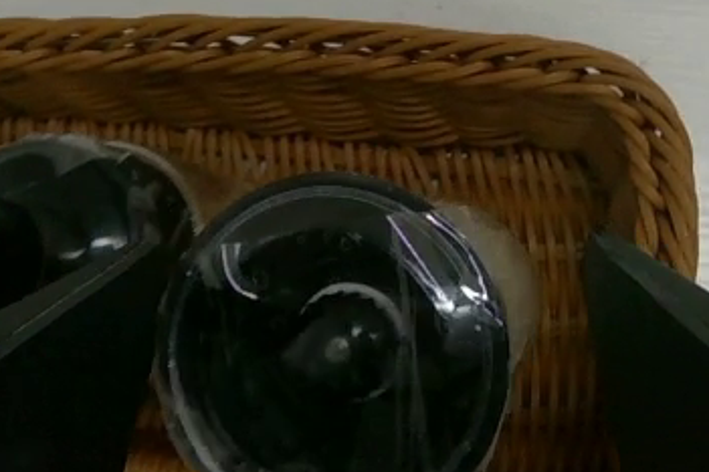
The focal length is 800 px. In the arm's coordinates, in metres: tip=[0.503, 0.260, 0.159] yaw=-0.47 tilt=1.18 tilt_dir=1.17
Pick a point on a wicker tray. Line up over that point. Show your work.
Wicker tray: at (552, 136)
Spot straight below the gripper: (370, 257)
Offset right in the picture: about 0.038 m
Offset up in the picture: about 0.054 m
Picture right, in the arm's axes = (cos(yaw), sin(yaw)) = (cos(-0.47), sin(-0.47)) = (0.892, -0.453)
Picture up, in the arm's axes = (-sin(yaw), cos(yaw)) = (0.453, 0.892)
Move = offset right * picture right + offset up * picture up = 0.038 * (0.892, -0.453) + 0.054 * (0.453, 0.892) = (0.058, 0.031) m
Goal = tip + move = (0.503, 0.260) + (0.058, 0.031) = (0.561, 0.291) m
Length of the move = sqrt(0.058^2 + 0.031^2) = 0.066 m
Lined up before moving (within 0.02 m)? 0.066 >= 0.02, so no
